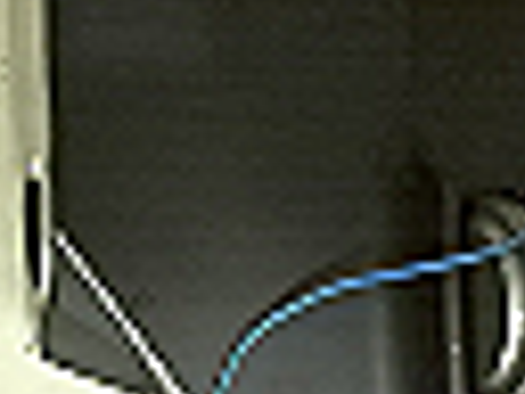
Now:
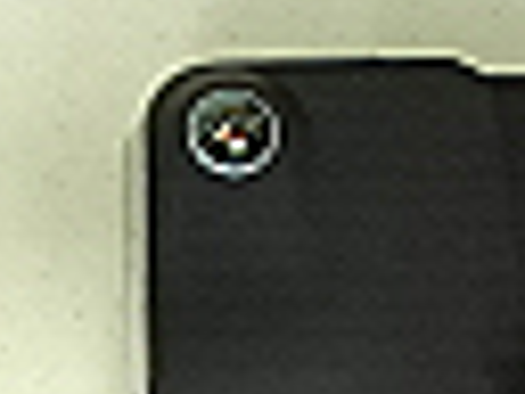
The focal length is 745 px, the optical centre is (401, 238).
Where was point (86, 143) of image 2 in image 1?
out of view
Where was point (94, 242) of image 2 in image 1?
out of view
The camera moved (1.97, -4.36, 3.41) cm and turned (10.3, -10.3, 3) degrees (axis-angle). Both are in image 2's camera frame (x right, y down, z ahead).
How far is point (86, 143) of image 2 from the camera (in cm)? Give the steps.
Match in image 1: out of view, so can't triangulate
Depth ≈ 71.5 cm
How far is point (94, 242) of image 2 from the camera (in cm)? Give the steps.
Match in image 1: out of view, so can't triangulate
Depth ≈ 70.2 cm
